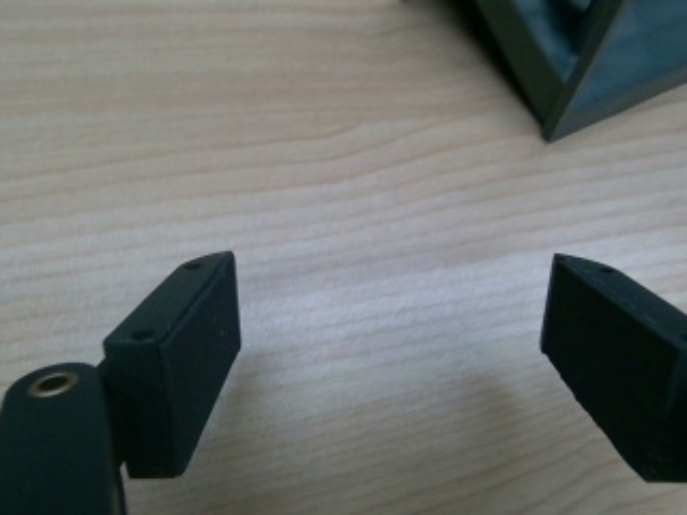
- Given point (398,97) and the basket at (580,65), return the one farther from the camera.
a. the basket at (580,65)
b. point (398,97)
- b
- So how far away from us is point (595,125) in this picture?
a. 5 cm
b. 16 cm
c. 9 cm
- b
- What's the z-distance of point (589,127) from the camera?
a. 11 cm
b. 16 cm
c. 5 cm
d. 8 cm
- b
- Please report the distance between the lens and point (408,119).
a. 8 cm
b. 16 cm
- b
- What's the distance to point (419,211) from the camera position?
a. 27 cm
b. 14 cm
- b
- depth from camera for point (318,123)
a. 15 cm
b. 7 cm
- a
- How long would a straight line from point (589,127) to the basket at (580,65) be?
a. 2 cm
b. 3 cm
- b
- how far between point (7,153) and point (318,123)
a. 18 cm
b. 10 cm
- b
